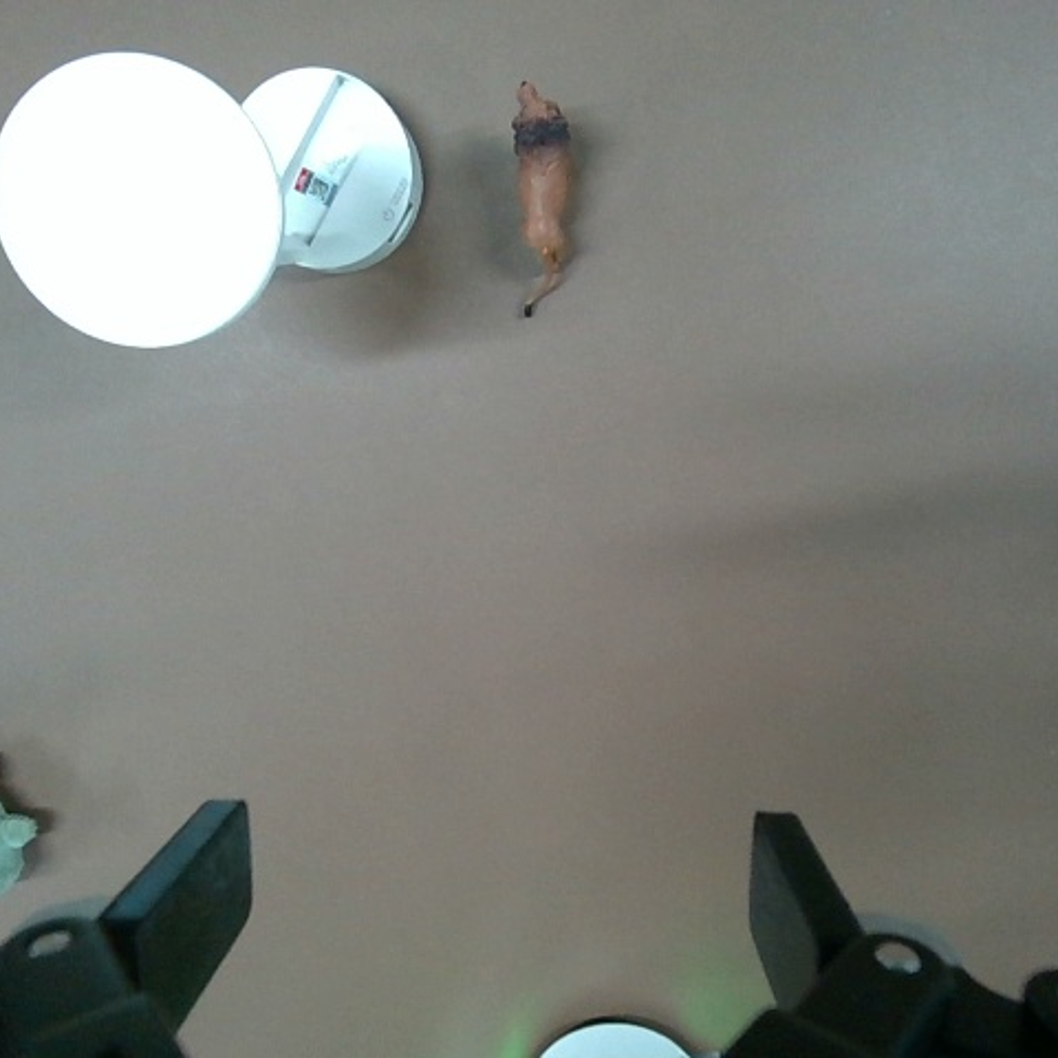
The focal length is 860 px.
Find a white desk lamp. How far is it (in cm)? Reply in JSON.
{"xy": [148, 197], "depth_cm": 35.6}
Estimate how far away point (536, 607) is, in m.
0.62
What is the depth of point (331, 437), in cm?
59.8
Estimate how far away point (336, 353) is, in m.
0.58
